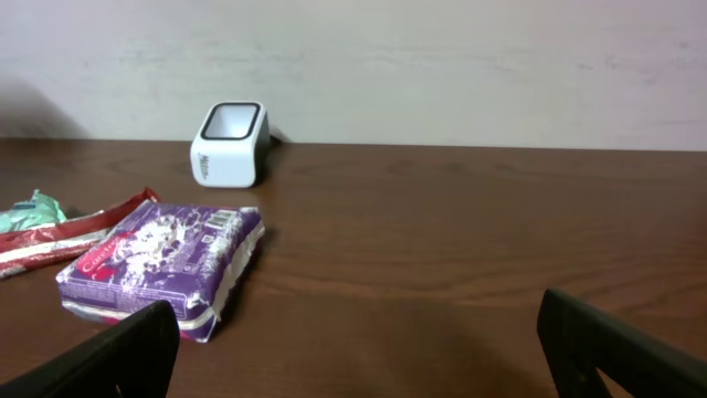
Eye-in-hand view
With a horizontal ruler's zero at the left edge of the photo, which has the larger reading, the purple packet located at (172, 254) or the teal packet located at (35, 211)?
the purple packet
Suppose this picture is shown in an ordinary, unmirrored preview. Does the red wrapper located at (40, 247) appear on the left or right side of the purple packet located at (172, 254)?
left
